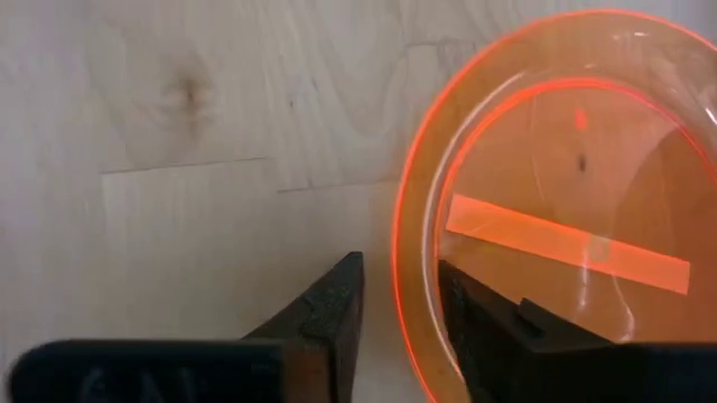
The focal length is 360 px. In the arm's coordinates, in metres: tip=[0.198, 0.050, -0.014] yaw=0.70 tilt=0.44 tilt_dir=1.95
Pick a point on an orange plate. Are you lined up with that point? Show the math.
Orange plate: at (560, 213)
Spot straight below the gripper: (392, 265)
Gap right in the image ≈ 0.058 m
Gap up in the image ≈ 0.016 m
Image right, in the arm's axes = (cos(yaw), sin(yaw)) = (cos(0.70), sin(0.70)) = (0.765, 0.644)
Image up, in the arm's axes = (-sin(yaw), cos(yaw)) = (-0.644, 0.765)
Move = gap right × image right + gap up × image up = 0.058 × (0.765, 0.644) + 0.016 × (-0.644, 0.765) = (0.034, 0.050) m
Target = tip + move = (0.198, 0.050) + (0.034, 0.050) = (0.232, 0.100) m
Length of the move = √(0.034² + 0.050²) = 0.060 m
Lined up (within 0.02 m)? 0.060 ≥ 0.02, so no
